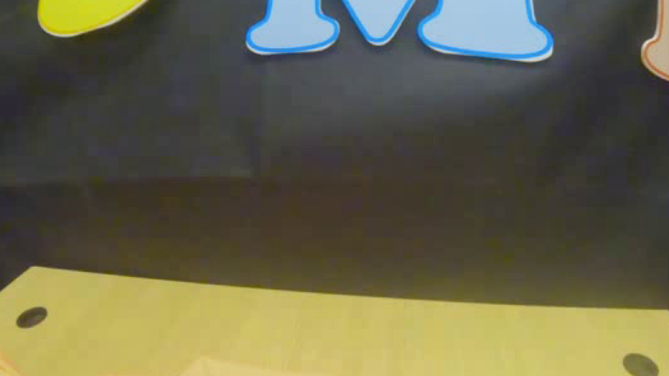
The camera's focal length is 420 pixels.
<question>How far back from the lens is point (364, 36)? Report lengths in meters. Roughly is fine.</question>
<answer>Looks like 0.44 m.</answer>
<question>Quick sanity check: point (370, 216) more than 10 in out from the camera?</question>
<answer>Yes.</answer>
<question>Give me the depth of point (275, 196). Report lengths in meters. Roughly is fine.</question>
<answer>It's about 0.50 m away.</answer>
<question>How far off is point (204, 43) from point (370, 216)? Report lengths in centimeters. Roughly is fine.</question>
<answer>About 33 cm apart.</answer>
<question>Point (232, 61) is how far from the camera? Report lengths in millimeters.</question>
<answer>It's roughly 472 mm from the lens.</answer>
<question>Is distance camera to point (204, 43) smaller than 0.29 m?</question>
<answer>No.</answer>
